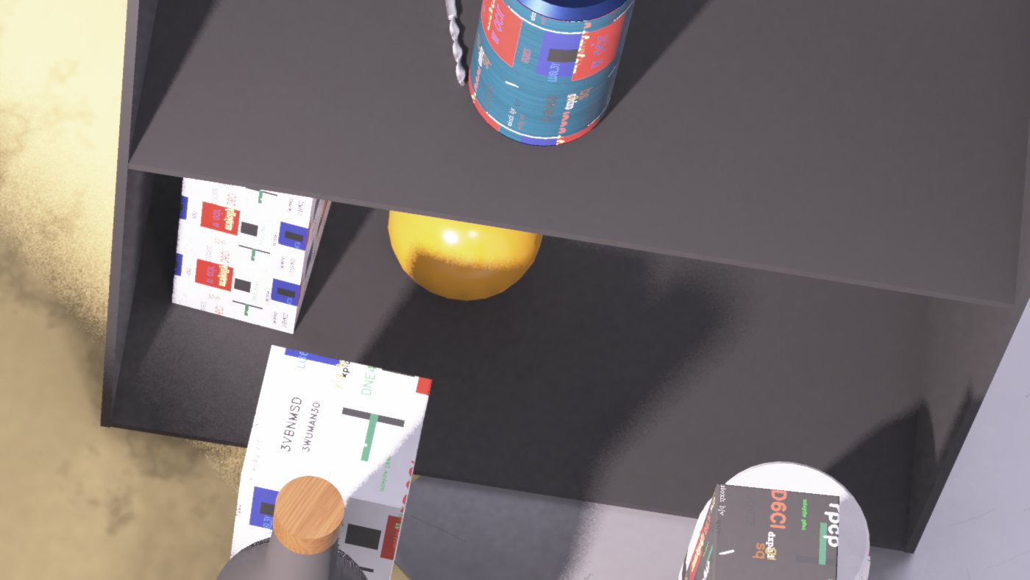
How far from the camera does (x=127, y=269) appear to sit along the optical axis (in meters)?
2.263

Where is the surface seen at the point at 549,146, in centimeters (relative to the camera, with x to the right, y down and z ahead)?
(1.6, -6.5, 212.7)

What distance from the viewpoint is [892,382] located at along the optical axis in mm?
2400

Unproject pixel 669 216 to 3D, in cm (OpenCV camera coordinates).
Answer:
(7.1, -3.4, 211.7)

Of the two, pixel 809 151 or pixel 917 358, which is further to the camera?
pixel 917 358

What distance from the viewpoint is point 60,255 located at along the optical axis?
7.845ft

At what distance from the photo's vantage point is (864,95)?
215.7cm

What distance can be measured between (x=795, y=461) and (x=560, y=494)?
4.84 inches

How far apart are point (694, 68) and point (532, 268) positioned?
0.280 m

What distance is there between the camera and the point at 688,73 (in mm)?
2152

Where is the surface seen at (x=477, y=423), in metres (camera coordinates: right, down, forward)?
(-0.019, 0.068, 2.364)

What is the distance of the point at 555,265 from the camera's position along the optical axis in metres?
2.410

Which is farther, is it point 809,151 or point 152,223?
point 152,223

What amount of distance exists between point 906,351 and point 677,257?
128 mm

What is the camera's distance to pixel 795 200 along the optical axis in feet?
6.982

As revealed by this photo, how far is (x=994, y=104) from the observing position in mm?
2162

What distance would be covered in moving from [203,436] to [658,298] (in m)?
0.250

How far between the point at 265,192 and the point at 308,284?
0.147m

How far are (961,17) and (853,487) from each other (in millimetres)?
298

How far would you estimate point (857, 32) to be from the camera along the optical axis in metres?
2.172
